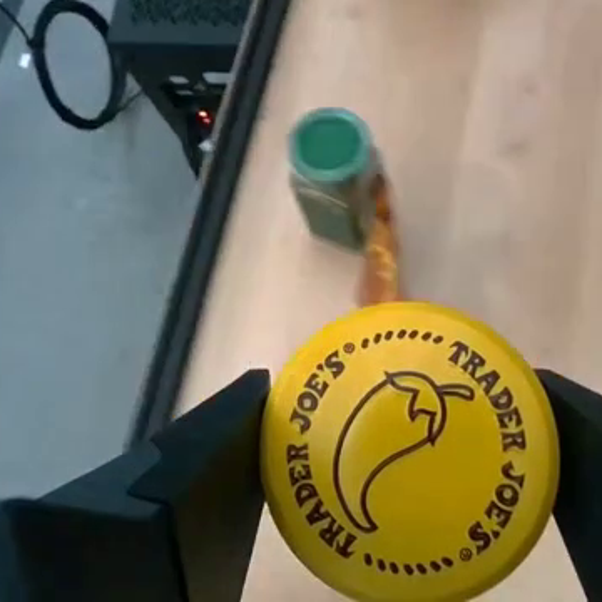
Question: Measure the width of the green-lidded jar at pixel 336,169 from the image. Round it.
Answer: 5 centimetres or so.

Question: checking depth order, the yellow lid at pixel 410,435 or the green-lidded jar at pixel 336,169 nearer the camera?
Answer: The yellow lid is closer to the camera.

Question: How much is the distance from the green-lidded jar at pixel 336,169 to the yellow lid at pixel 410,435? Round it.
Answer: My estimate is 23 centimetres.

